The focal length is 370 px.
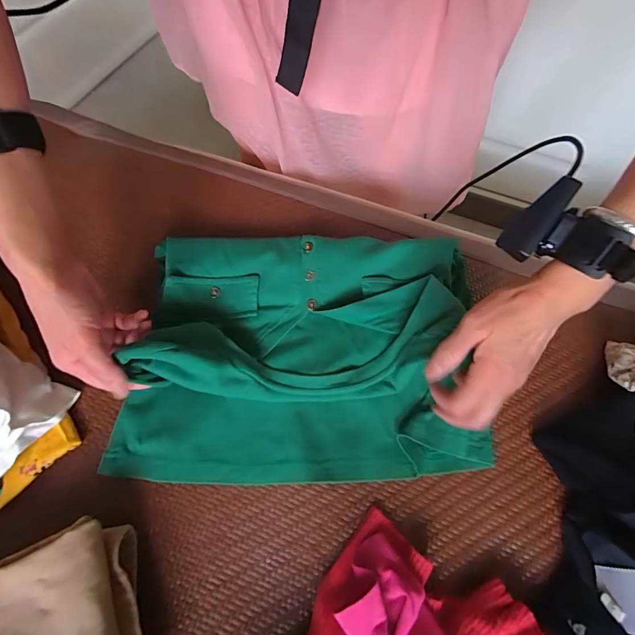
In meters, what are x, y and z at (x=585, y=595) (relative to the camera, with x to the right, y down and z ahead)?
(0.217, 0.224, 0.304)

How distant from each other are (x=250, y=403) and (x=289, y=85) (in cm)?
36.2

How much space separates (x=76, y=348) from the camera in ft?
0.970

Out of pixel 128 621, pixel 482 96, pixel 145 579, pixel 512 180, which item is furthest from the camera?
pixel 512 180

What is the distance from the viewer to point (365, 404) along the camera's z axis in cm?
37.2

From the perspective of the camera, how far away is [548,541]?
335 millimetres

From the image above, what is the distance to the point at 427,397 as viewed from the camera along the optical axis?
1.219 ft

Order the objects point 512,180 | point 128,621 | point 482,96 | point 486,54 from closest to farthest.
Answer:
1. point 128,621
2. point 486,54
3. point 482,96
4. point 512,180

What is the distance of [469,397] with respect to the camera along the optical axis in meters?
0.303

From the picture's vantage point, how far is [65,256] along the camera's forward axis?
303 mm

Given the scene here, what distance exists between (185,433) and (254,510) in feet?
0.310

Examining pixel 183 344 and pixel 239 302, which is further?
pixel 239 302

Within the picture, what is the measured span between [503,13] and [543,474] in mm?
464

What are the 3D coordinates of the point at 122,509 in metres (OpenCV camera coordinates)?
(-0.172, 0.169, 0.342)

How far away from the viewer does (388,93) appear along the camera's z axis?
466 mm

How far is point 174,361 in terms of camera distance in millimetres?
320

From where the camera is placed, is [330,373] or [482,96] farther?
[482,96]

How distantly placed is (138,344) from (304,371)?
0.153m

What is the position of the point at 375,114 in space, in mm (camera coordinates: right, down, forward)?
(80, -282, 498)

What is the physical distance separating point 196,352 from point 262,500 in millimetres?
149

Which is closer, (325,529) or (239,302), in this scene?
(325,529)

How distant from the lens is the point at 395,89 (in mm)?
459

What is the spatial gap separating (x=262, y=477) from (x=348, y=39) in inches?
18.19
